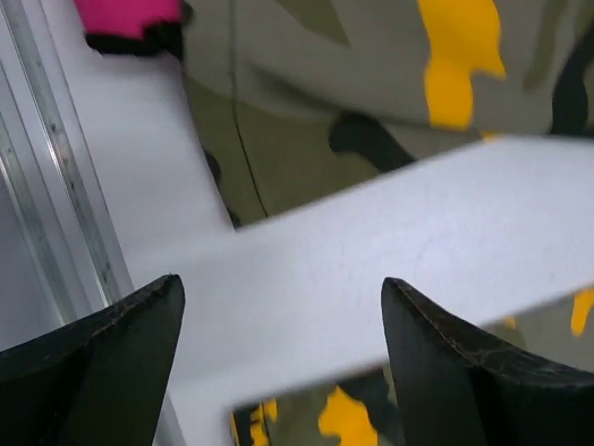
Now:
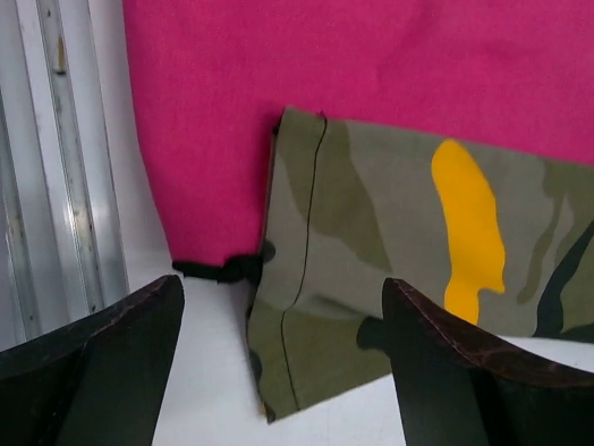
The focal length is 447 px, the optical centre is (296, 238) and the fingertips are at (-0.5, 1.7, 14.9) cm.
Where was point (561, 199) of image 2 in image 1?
out of view
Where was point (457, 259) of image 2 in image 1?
[434, 28]
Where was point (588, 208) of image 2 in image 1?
out of view
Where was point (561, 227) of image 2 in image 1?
out of view
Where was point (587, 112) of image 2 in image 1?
out of view
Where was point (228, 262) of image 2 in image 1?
[145, 32]
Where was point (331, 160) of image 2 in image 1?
out of view
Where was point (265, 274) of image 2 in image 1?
[188, 43]
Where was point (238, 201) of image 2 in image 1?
out of view
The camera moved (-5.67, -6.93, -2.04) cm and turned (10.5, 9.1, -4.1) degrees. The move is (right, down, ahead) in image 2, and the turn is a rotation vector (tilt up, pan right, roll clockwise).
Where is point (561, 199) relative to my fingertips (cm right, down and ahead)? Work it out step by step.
Match in image 1: out of view, so can't triangulate
Estimated depth ~ 27.3 cm
Right of the camera ~ 16.4 cm
Down from the camera ~ -2.4 cm
From the fingertips = (right, down, depth) - fingertips = (16.4, -2.4, 27.3) - (-0.5, 1.7, 14.9) = (16.9, -4.1, 12.4) cm
Would closing now pinch that exact spot? no
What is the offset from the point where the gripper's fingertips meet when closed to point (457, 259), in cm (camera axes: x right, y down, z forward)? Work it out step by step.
Match in image 1: (434, 28)
Lens distortion: small
Without the rotation = (434, 28) rotated by (-10.5, -9.1, 4.1) degrees = (363, 133)
Disparity in y = 133 - 259 = -126 px
Pixels from centre = 133 - 238 = -105 px
Depth = (focal length * move down - pixels from centre * move ahead) / disparity = (447 * (-6.93) - (-105) * (-2.04)) / (-126) = (-3097.71 - 214.2) / (-126) = -3311.91 / (-126) = 26.3 cm
Right of the camera = (x - centre x) * depth / focal length = (457 - 296) * 26.3 / 447 = 9.5 cm
Down from the camera = (y - centre y) * depth / focal length = (259 - 238) * 26.3 / 447 = 1.2 cm
From the fingertips = (right, down, depth) - fingertips = (9.5, 1.2, 26.3) - (-0.5, 1.7, 14.9) = (10.0, -0.5, 11.4) cm
Would closing now pinch that exact spot? no
